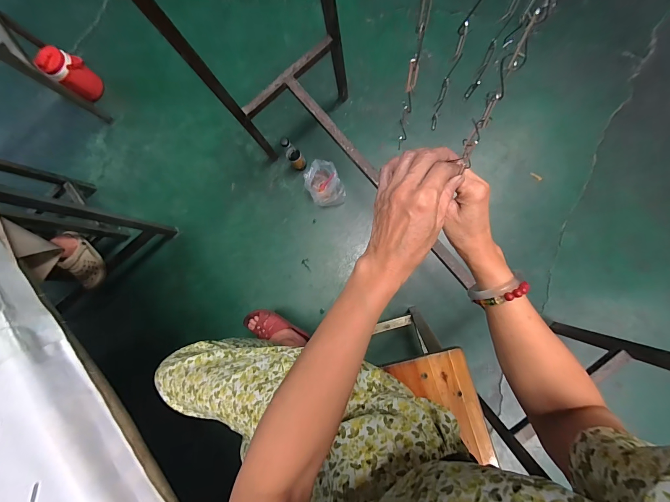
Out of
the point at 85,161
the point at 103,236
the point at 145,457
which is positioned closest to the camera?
the point at 145,457

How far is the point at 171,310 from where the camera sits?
1235 millimetres

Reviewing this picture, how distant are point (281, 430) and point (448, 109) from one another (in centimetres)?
121.1

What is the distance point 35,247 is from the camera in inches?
25.84

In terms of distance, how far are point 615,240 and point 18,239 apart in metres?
1.729

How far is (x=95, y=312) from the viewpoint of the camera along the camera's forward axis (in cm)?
116.9

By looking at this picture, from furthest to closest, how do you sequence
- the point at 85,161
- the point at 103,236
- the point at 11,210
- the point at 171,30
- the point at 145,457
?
the point at 85,161, the point at 103,236, the point at 11,210, the point at 171,30, the point at 145,457

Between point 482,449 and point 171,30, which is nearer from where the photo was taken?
point 482,449

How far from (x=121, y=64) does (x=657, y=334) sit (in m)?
2.388

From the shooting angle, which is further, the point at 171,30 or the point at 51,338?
the point at 171,30

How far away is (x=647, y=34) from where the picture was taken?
3.591ft

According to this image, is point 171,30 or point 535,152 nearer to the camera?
point 171,30

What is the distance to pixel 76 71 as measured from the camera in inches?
52.09

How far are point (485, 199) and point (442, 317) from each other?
968 millimetres

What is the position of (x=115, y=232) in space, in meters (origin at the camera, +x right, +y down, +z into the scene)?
(-0.942, -0.078, 1.317)

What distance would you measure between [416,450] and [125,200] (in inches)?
61.48

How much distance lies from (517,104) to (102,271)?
5.757 ft

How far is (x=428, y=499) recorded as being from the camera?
238 millimetres

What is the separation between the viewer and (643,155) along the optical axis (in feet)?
3.402

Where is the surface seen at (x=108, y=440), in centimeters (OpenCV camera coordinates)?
(-36.3, 30.3, 49.2)

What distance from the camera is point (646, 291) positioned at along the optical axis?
3.663 ft

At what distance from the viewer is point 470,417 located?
0.533 m

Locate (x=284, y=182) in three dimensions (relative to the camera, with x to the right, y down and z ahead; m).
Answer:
(-0.209, -0.282, 1.272)
